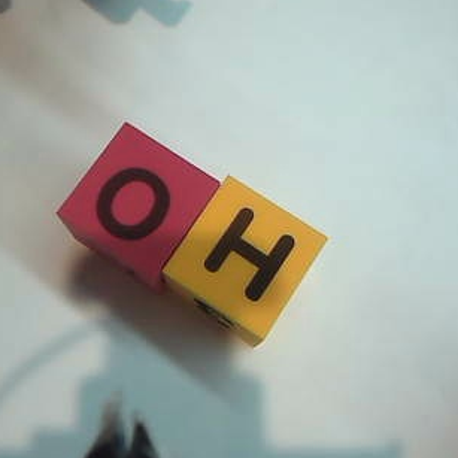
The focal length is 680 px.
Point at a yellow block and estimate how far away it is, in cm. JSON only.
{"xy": [246, 254], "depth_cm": 27.7}
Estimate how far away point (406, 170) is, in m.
0.342
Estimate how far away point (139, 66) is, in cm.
36.1
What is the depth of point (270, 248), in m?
0.278
